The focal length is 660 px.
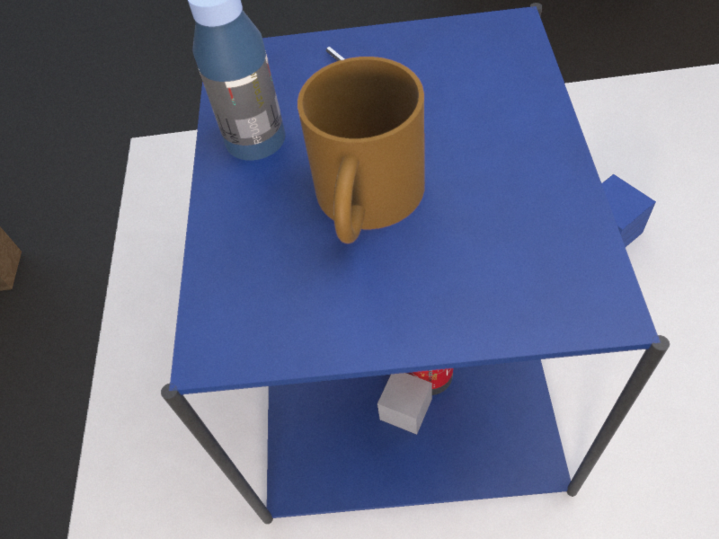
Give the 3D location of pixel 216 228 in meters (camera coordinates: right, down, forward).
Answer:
(-0.096, -0.027, 0.442)

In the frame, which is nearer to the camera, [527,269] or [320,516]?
[527,269]

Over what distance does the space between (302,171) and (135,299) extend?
14.94 inches

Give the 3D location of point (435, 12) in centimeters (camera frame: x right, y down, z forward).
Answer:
(25.7, -87.1, 224.0)

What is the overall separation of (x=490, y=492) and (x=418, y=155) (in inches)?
13.47

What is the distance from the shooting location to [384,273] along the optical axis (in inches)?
16.12

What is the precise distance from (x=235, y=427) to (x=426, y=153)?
13.86 inches

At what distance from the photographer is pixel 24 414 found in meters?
1.51

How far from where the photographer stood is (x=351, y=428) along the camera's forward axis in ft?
2.10

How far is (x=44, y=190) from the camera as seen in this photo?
191.8cm

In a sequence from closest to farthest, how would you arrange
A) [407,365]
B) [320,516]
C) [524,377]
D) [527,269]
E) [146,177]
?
1. [407,365]
2. [527,269]
3. [320,516]
4. [524,377]
5. [146,177]

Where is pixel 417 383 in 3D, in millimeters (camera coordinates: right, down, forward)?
(54, 106, 621)

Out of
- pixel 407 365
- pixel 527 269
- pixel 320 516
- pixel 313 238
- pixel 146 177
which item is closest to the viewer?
pixel 407 365

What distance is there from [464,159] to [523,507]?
1.073 feet

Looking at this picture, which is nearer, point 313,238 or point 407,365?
point 407,365

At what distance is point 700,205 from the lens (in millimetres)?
765

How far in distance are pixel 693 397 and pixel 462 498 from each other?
9.68 inches

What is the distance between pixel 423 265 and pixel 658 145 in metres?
0.55

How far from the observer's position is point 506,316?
1.262ft

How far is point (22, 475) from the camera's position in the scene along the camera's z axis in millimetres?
1432

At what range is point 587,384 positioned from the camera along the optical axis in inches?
25.69

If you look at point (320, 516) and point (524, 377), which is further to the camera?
point (524, 377)

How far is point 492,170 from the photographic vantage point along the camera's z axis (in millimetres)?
450
